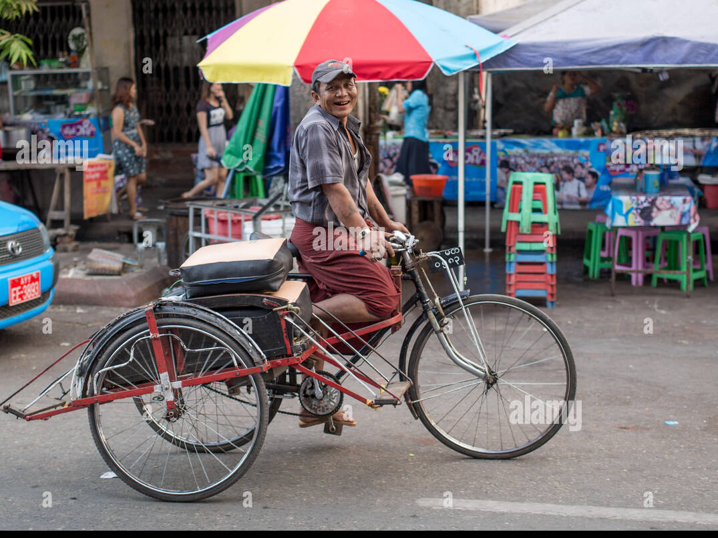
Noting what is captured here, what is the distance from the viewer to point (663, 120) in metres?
15.4

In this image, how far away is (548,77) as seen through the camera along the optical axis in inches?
615

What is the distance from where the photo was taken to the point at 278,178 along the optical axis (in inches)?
344

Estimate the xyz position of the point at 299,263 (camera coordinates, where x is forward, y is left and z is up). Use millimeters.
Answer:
(4497, 288, 27)

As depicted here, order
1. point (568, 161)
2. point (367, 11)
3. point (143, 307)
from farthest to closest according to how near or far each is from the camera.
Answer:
point (568, 161) > point (367, 11) > point (143, 307)

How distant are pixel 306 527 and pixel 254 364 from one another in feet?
2.26

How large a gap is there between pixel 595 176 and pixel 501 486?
30.1 ft

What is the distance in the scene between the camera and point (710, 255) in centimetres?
876

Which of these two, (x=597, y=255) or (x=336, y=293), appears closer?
(x=336, y=293)

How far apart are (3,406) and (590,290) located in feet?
19.4

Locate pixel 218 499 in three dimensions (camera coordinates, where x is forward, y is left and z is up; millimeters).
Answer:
(4019, 608, -1001)

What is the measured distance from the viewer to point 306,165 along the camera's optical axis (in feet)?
14.0

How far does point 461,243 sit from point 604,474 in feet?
13.0

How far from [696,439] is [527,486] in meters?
1.22

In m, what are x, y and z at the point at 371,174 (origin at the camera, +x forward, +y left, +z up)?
(9.72, -0.13, 0.99)

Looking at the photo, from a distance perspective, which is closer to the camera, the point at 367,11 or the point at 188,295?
the point at 188,295

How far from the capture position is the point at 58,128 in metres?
12.4

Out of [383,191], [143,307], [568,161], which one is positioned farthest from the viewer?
[568,161]

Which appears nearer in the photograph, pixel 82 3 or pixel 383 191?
pixel 383 191

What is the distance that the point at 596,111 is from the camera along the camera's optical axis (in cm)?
1535

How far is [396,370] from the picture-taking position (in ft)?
14.5

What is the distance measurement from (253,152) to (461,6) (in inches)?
268

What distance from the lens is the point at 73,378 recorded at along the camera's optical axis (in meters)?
3.99
